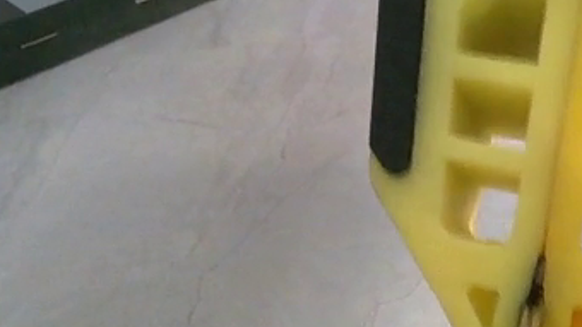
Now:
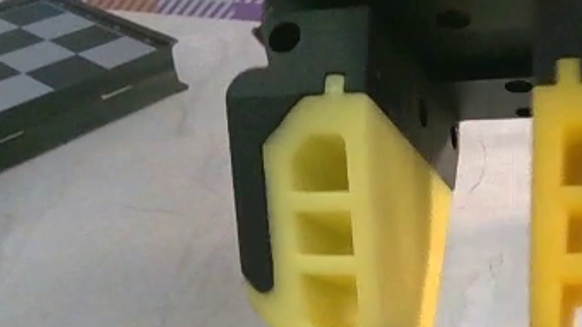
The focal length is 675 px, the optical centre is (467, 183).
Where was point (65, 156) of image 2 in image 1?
[99, 61]
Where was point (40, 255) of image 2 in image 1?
[76, 163]
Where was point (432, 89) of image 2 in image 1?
moved
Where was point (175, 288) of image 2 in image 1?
[212, 203]
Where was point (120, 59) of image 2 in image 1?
out of view
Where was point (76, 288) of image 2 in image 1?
[113, 198]
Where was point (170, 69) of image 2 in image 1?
out of view
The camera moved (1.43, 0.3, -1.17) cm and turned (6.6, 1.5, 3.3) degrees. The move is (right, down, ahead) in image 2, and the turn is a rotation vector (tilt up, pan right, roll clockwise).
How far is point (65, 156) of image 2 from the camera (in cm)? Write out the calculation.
In image 1: (99, 61)
Lens distortion: small
With the camera's turn undone = (99, 61) rotated by (-6.6, -1.5, -3.3) degrees = (76, 161)
Parallax in x = 76 − 65 = 11 px
Pixels from centre = 76 − 467 = -391 px
Depth = (focal length × move right − pixels from centre × move ahead) ÷ parallax = (675 × 1.43 − (-391) × (-1.17)) ÷ 11 = (965.25 − 457.47) ÷ 11 = 507.78 ÷ 11 = 46.2 cm
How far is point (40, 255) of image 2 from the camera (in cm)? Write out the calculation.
In image 1: (76, 163)
Lens distortion: too large to triangulate
Estimated depth ≈ 37.6 cm
